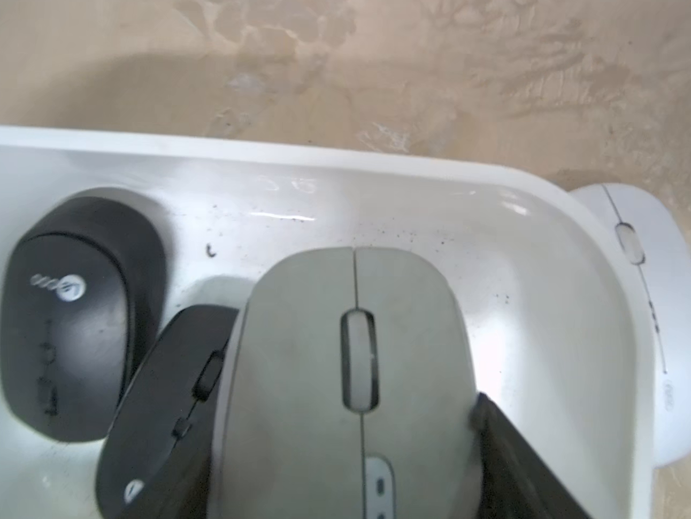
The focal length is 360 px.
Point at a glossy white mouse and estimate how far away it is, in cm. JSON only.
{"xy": [347, 453], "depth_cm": 7.5}
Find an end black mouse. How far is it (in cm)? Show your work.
Pixel: (87, 268)
Opposite edges: (49, 437), (105, 198)
Size in the image = sqrt((105 - 49)^2 + (437 - 198)^2) = 245 px
Physical size: about 9.9 cm
Depth = focal length * physical size / size in the image = 360 * 9.9 / 245 = 14.5 cm
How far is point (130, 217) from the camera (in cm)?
15.7
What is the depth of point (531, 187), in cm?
10.2
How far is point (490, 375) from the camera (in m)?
0.166
